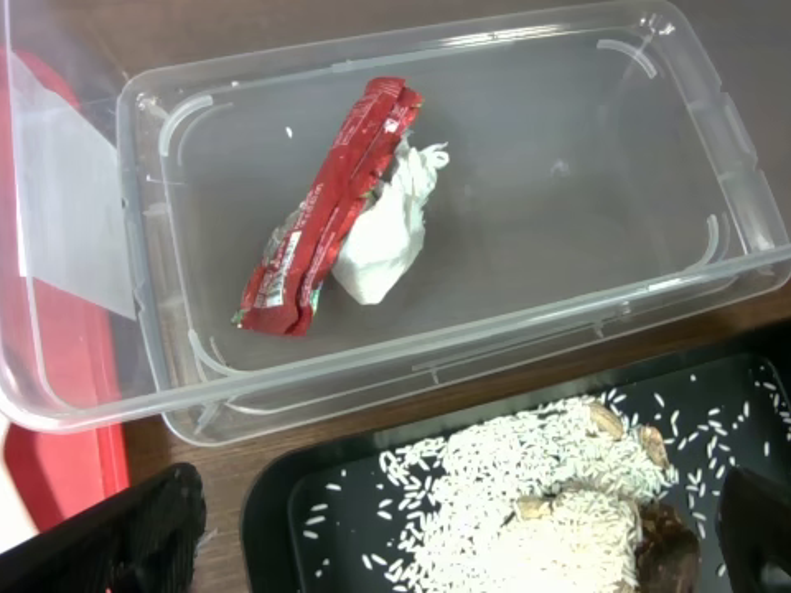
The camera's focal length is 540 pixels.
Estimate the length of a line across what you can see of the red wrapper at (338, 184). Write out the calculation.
Actual span: about 12.9 cm
Edge pixels: (264, 331), (393, 78)
Span in pixels = sqrt((393 - 264)^2 + (331 - 78)^2) = 284 px
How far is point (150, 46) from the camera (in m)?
0.274
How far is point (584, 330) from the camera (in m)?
0.261
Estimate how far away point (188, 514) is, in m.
0.090
